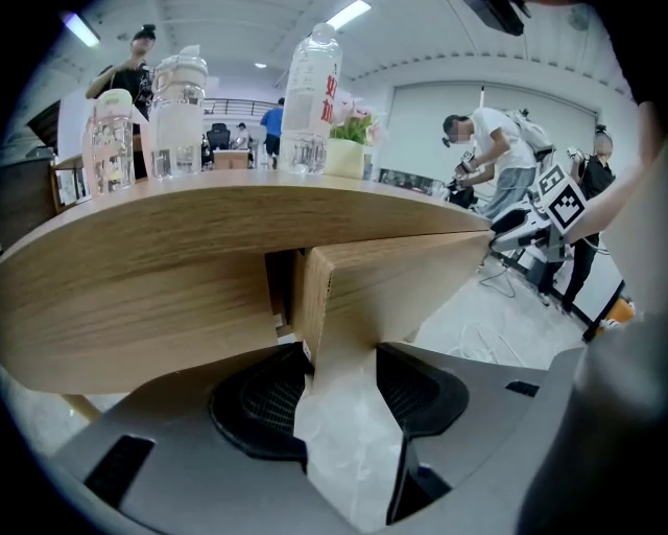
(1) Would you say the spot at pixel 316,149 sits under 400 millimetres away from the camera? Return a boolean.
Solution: true
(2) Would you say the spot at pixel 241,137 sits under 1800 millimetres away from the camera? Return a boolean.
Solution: false
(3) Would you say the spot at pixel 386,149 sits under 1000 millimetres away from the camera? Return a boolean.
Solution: false
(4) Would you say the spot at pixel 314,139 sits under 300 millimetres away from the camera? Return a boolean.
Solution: true
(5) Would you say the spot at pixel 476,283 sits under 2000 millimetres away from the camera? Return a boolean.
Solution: true
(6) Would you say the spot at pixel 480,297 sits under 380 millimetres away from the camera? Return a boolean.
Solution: false
